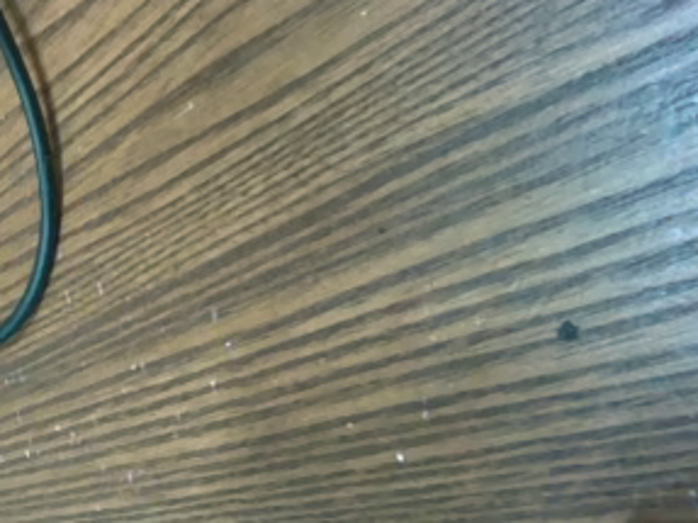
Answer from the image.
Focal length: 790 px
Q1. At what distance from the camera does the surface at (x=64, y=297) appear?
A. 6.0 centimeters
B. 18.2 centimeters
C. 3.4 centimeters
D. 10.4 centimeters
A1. B

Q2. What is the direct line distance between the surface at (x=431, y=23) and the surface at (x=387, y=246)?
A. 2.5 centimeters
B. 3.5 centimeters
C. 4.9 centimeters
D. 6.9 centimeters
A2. B

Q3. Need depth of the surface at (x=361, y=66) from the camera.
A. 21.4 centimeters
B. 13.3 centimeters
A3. B

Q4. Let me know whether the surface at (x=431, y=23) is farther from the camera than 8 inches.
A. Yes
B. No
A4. B

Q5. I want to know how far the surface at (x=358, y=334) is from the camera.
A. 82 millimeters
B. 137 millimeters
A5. B

